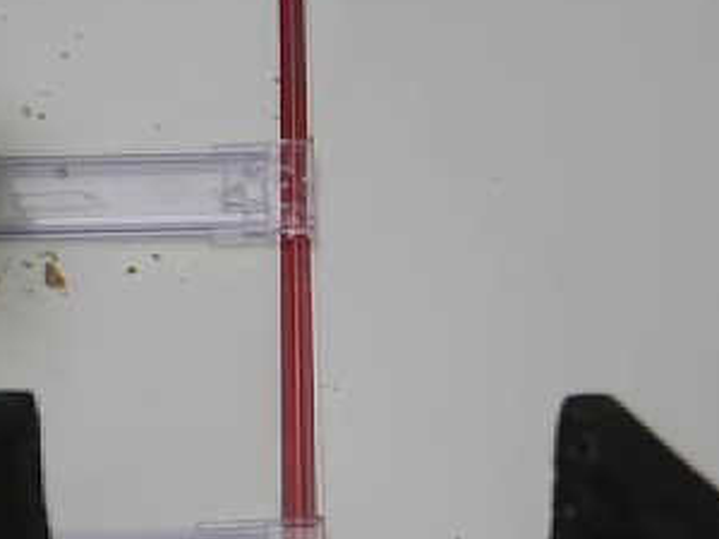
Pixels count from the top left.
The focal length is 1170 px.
If I drew a straight line from the spot at pixel x=116, y=458 to the spot at pixel x=327, y=25, how long would it be in cm? Approximately 18.8 centimeters.
What distance separates the spot at pixel x=327, y=25 from the camera in cm? Approximately 44.9 centimeters.
Which is nearer in depth, the spot at pixel x=631, y=87 or the spot at pixel x=116, y=458? The spot at pixel x=116, y=458.
Tell me the distance from the viewpoint to the spot at pixel x=161, y=94. Answer in cm. Approximately 42.8 centimeters.
Camera distance of the spot at pixel x=171, y=164 in cm? Approximately 41.2 centimeters.
what is distance of the spot at pixel x=358, y=281 to the camera
Answer in cm. Approximately 38.9 centimeters.
How far off is the spot at pixel x=123, y=51 from whoever took this picture in cm? Approximately 43.8 centimeters.
